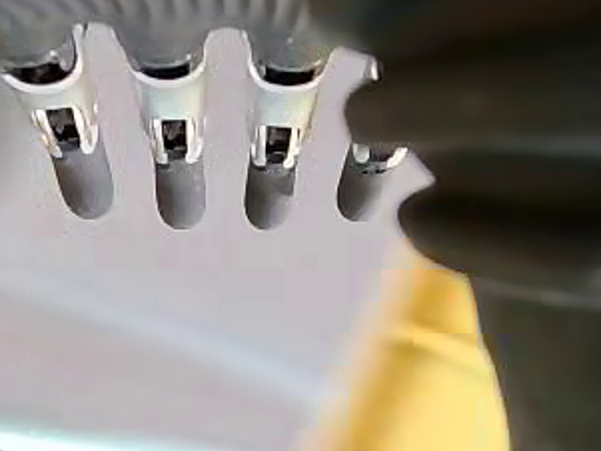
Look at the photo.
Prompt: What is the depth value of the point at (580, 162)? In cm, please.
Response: ~5.4cm

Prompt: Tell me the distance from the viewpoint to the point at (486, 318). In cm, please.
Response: ~6.4cm

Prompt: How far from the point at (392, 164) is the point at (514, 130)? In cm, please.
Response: ~10.1cm

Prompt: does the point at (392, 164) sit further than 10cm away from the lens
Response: Yes

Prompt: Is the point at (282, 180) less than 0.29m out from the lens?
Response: Yes

